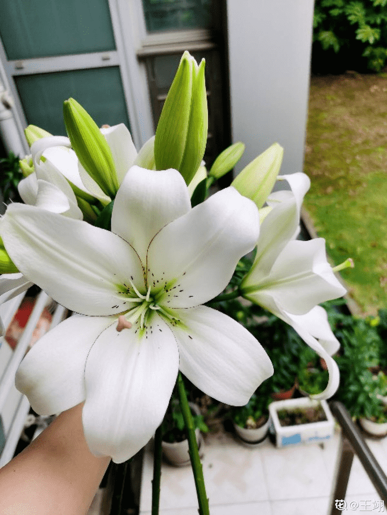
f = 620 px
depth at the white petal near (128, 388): 0.42 meters
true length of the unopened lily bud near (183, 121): 0.09 meters
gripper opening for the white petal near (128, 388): 0.06 meters
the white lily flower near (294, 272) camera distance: 0.45 meters
